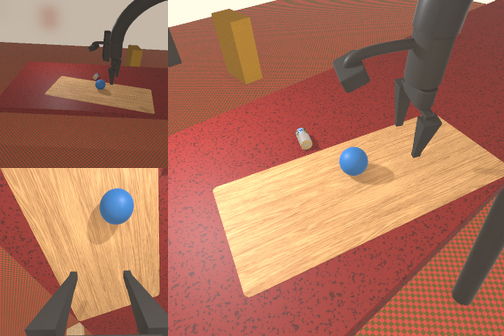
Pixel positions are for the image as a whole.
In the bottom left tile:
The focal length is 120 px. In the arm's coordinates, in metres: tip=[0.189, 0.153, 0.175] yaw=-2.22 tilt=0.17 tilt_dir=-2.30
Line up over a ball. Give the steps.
Ball: pixel (116, 206)
Where the gripper would land: (92, 249)
Offset right in the image ≈ 0.032 m
Offset up in the image ≈ 0.088 m
Image right, in the arm's axes = (cos(yaw), sin(yaw)) = (cos(-2.22), sin(-2.22)) = (-0.605, -0.797)
Image up, in the arm's axes = (-sin(yaw), cos(yaw)) = (0.797, -0.605)
Move = offset right × image right + offset up × image up = 0.032 × (-0.605, -0.797) + 0.088 × (0.797, -0.605) = (0.051, -0.079) m
Goal = tip + move = (0.189, 0.153) + (0.051, -0.079) = (0.240, 0.074) m
Length of the move = √(0.051² + (-0.079)²) = 0.094 m
Lined up before moving (within 0.02 m)? 0.094 ≥ 0.02, so no
